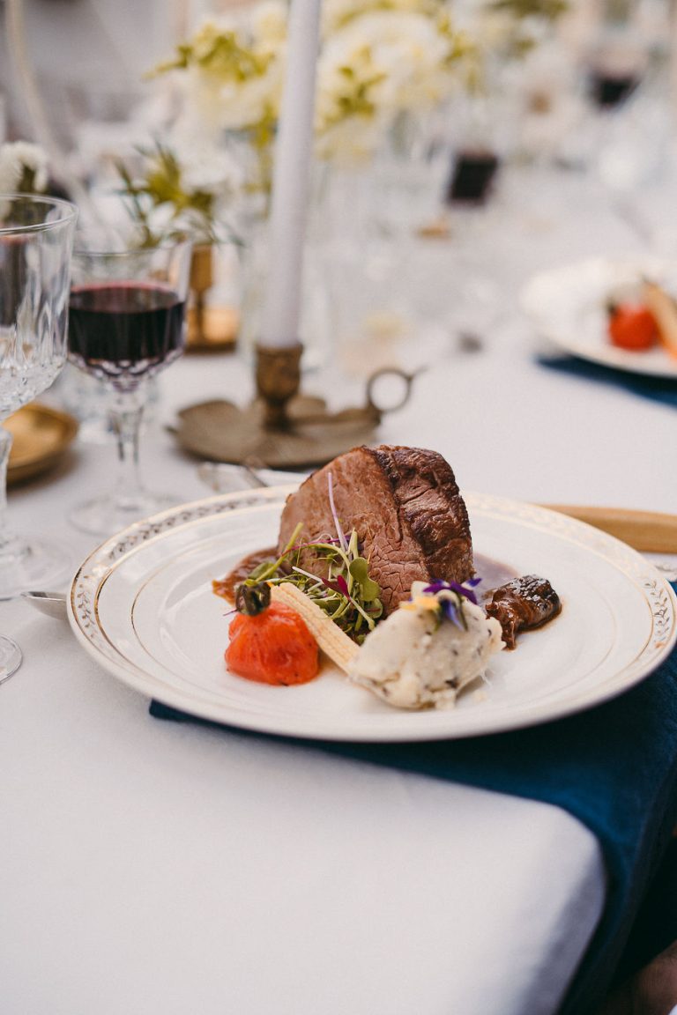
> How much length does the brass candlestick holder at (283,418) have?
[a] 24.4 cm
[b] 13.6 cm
[b] 13.6 cm
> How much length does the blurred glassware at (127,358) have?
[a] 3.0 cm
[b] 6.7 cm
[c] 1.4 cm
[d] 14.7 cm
[d] 14.7 cm
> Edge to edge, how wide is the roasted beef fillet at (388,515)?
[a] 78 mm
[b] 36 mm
[a] 78 mm
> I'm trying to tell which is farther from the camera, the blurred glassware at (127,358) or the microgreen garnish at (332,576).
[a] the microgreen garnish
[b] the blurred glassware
[b] the blurred glassware
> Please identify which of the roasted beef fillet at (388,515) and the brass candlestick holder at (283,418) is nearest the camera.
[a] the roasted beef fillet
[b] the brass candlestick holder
[a] the roasted beef fillet
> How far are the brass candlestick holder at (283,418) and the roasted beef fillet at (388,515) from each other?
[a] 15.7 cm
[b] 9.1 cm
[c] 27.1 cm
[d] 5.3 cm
[c] 27.1 cm
